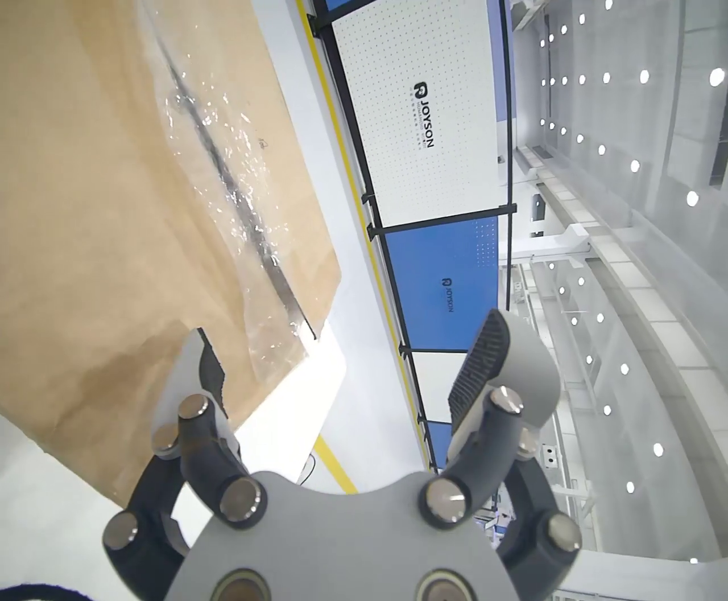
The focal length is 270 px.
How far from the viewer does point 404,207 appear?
2.330m

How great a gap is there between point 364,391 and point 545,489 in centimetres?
222.6

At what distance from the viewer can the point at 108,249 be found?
0.103 metres

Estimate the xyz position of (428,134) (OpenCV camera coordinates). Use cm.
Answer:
(54.0, -119.5, 195.0)

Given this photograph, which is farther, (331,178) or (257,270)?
(331,178)

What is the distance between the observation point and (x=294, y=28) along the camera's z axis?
1566 millimetres

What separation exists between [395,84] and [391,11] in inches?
16.35

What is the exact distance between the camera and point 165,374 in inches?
4.80

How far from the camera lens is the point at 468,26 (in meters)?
1.533

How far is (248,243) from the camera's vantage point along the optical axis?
0.165 metres

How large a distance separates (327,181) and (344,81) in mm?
847

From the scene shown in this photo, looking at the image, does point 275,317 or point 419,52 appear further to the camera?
point 419,52

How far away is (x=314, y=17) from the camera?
1773 mm

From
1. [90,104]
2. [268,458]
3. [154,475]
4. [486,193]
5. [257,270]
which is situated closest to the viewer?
[154,475]

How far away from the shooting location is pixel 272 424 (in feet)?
1.336

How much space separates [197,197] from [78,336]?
80mm

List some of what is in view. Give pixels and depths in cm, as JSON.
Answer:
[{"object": "white table", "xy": [318, 370], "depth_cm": 52.1}, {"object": "tape", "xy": [227, 171], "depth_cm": 15.4}, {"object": "box", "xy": [114, 171], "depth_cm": 10.5}]

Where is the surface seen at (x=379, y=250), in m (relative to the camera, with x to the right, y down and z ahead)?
(0.234, -0.447, 2.645)
